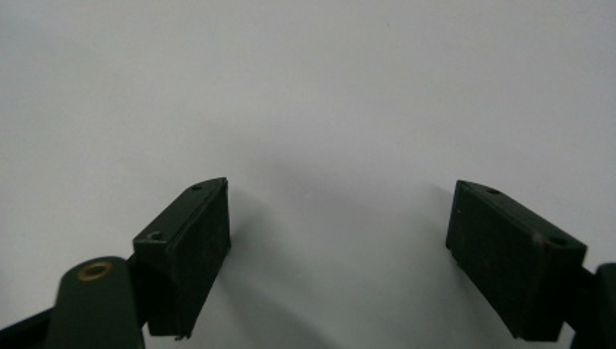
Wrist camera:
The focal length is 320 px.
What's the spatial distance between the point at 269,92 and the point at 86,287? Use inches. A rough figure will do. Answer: 4
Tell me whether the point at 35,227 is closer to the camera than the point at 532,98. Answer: Yes.
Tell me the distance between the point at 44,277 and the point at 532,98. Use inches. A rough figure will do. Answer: 8
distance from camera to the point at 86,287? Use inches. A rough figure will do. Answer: 2
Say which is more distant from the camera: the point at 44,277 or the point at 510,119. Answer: point at 510,119
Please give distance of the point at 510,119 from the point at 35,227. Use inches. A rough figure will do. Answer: 7
